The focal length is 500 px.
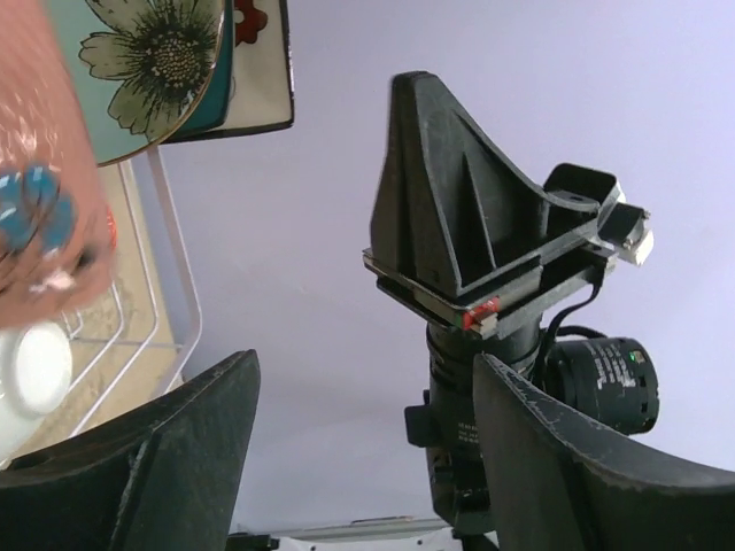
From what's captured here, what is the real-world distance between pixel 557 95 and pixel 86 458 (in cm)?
66.1

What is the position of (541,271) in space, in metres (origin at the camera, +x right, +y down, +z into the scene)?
(0.078, -0.002, 0.218)

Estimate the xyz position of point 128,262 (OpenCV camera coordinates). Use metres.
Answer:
(-0.268, -0.015, 0.567)

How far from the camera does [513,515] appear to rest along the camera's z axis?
9.8 centimetres

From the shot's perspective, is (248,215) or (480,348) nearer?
(480,348)

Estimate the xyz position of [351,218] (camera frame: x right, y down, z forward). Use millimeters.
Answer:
(-20, -77, 674)

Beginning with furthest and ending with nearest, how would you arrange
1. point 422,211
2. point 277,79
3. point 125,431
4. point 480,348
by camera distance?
1. point 277,79
2. point 480,348
3. point 422,211
4. point 125,431

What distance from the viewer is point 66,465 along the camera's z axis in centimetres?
7.0

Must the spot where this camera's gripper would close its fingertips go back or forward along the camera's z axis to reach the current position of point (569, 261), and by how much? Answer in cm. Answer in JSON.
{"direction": "forward", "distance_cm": 8.6}

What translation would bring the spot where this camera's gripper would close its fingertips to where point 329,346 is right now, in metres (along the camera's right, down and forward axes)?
(-0.056, 0.080, 0.595)

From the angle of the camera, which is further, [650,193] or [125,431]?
[650,193]

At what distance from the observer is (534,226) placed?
221 millimetres

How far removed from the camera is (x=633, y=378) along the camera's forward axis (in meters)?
0.264

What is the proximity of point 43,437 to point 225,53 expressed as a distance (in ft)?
1.100

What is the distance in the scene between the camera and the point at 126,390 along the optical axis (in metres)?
0.545

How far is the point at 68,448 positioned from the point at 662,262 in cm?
76.3

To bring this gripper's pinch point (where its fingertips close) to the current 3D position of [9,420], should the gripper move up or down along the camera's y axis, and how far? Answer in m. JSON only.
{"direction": "down", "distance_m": 0.050}

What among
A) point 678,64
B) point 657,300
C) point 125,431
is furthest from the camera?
point 657,300

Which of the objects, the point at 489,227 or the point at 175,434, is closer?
the point at 175,434

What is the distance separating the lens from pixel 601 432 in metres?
0.083

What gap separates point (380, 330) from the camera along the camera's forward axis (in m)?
0.734

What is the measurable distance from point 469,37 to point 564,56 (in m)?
0.121

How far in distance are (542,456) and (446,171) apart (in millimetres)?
128

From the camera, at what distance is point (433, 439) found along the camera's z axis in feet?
0.948

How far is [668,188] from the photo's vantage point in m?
0.643

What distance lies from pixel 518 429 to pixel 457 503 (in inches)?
8.88

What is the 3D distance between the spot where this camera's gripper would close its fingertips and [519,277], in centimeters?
9.1
